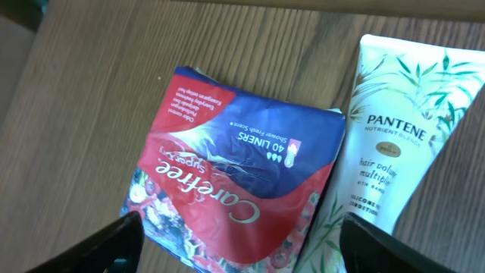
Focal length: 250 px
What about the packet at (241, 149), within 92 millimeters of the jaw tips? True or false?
true
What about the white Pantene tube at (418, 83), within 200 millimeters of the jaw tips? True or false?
true
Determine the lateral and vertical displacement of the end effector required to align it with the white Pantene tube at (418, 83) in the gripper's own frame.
110 millimeters to the right; 38 millimeters up
